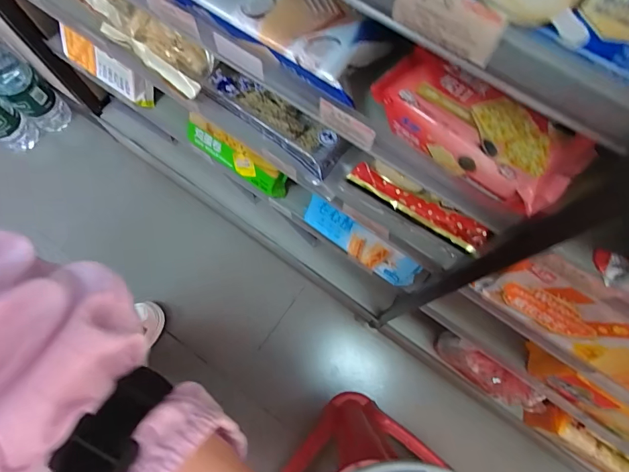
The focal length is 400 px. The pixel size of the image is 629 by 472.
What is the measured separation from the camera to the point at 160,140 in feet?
3.49

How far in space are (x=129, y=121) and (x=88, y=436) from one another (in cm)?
103.4

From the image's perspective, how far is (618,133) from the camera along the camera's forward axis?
195 millimetres

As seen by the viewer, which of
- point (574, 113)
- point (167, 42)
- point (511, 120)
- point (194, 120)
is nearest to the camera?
point (574, 113)

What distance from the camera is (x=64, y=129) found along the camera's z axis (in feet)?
3.91

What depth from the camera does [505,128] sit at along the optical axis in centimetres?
29.4

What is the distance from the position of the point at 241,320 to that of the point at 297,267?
0.740ft

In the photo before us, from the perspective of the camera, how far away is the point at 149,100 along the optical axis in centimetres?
76.8

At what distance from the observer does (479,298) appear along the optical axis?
1.574ft

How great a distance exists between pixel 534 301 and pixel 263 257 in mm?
720

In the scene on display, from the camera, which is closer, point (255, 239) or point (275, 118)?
point (275, 118)

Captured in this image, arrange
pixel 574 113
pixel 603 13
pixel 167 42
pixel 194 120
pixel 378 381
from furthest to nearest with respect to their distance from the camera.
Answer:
pixel 378 381 → pixel 194 120 → pixel 167 42 → pixel 574 113 → pixel 603 13

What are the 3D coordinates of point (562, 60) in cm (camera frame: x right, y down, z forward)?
(11.7, -8.3, 18.9)

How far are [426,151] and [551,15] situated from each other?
0.15m

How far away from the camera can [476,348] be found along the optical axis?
67.7 cm

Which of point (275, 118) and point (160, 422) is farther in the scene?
point (275, 118)

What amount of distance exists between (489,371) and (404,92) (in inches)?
21.37

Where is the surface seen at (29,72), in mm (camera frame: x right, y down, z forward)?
(-735, -422, 1031)

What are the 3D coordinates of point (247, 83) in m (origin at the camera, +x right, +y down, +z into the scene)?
(-0.089, -0.205, 0.535)

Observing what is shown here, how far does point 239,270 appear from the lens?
1076 millimetres

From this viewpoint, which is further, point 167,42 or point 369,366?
point 369,366

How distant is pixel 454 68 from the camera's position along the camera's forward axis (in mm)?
307

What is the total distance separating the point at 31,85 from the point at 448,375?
125.5 cm
